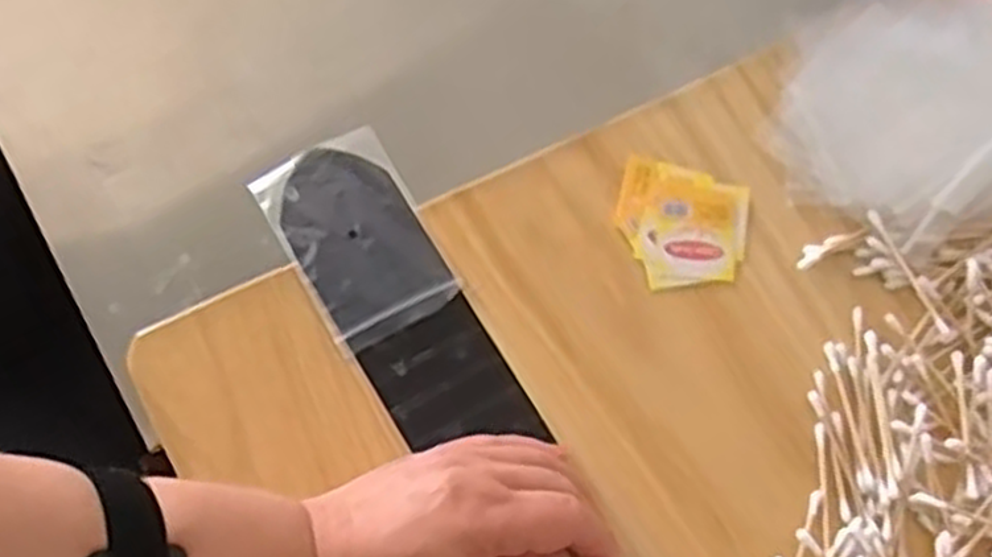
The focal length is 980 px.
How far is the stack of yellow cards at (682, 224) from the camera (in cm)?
48.6
